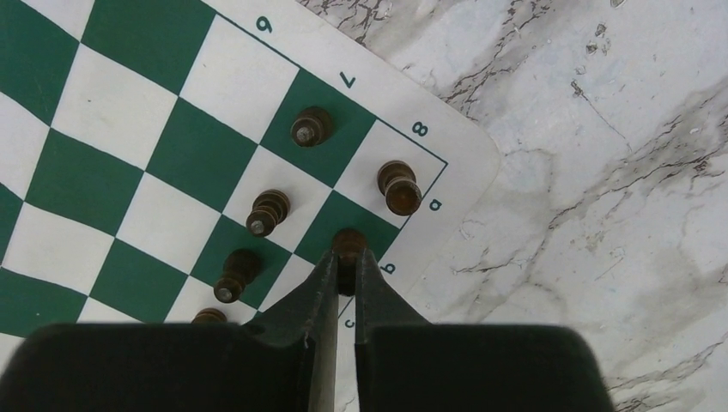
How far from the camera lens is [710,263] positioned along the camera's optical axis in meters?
0.186

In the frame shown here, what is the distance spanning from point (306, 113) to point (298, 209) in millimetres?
44

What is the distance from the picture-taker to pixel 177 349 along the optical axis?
3.3 centimetres

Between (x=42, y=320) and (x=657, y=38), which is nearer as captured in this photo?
(x=657, y=38)

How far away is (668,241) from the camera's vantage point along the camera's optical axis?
18.1cm

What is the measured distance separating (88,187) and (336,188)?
4.31 inches

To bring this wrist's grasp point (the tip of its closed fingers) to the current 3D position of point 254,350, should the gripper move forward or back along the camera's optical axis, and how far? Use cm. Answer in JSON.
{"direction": "back", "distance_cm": 11.4}

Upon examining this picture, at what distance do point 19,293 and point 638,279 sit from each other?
12.08 inches

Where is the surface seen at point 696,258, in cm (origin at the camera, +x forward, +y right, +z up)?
(18.5, 16.5, -2.4)

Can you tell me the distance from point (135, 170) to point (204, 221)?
3.6 centimetres

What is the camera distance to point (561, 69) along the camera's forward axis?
0.504 ft

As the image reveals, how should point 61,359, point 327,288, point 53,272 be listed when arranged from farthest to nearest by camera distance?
point 53,272
point 327,288
point 61,359

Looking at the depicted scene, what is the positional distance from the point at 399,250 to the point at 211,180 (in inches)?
3.58

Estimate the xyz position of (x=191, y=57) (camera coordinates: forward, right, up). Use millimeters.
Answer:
(147, -70, 61)

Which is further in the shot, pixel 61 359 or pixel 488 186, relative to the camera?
pixel 488 186

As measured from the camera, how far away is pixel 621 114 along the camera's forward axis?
0.527ft

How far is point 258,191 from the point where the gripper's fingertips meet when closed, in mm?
52

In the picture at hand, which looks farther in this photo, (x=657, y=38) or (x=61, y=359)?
(x=657, y=38)

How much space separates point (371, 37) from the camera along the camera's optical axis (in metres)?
0.148

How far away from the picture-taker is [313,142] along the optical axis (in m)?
0.136

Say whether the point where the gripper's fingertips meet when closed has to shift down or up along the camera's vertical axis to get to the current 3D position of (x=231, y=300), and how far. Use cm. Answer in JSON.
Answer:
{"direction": "down", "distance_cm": 1.9}

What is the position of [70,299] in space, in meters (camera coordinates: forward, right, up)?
(0.181, -0.146, -0.044)

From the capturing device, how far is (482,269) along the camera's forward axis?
0.183m

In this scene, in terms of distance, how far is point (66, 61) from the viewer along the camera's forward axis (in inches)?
5.73

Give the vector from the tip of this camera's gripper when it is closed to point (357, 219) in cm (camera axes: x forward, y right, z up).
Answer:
(2.3, 0.3, 1.5)

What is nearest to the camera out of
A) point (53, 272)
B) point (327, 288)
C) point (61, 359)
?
point (61, 359)

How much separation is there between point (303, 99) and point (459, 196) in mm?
81
